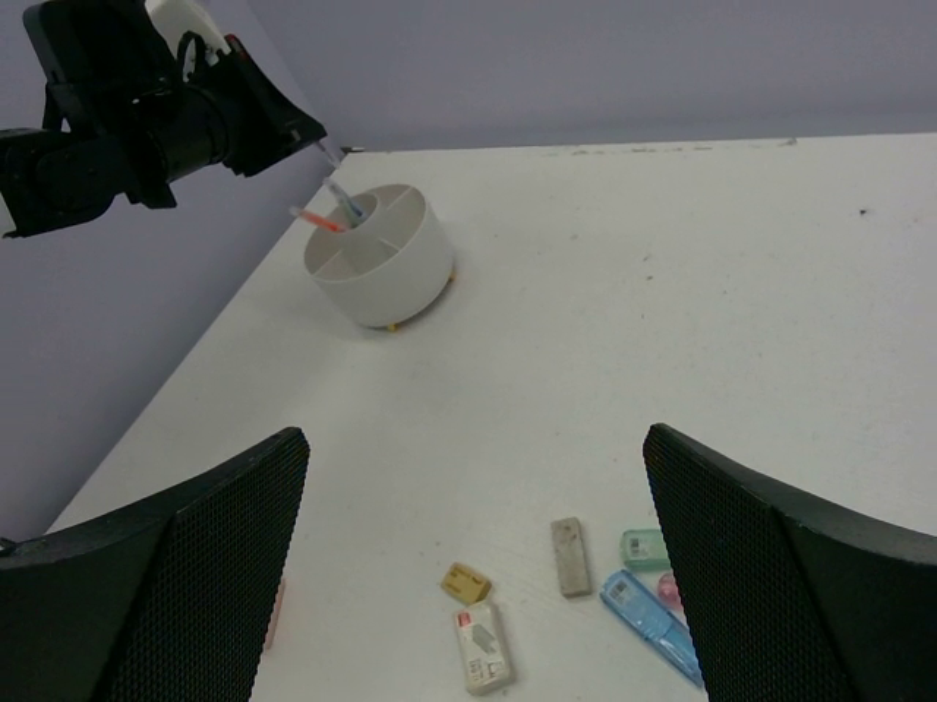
Looking at this frame, how far are the fingertips from the blue capsule at column 652, row 622? No need to be exact.
28 cm
Is the fingertip distance to the tan eraser at column 466, row 582 shorter than 20 cm?
no
How far are the tips of the gripper jaws from the grey eraser at column 568, row 556? No need to be exact.
30 cm
Which way should I jog the tool to line it up with the green capsule at column 640, row 547, left or right?
right
The green capsule at column 640, row 547: how far in front of the fingers, along the direction the hand points? No need to be exact.
7 cm
Depth to the labelled white eraser at column 483, row 647, please. No need to be exact.
39 cm
